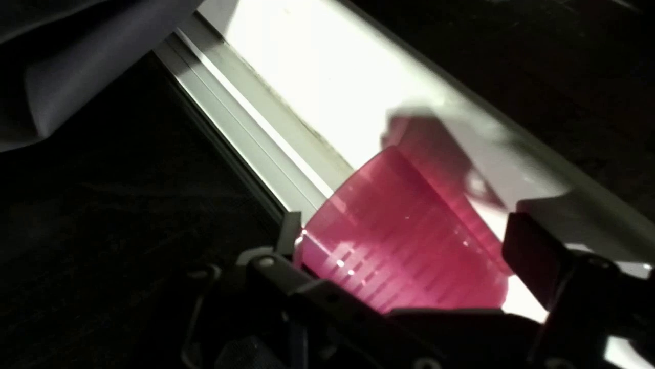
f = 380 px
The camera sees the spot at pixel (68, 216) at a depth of 0.30 m.
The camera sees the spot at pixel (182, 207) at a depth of 0.31 m.
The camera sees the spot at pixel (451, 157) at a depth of 0.18 m.
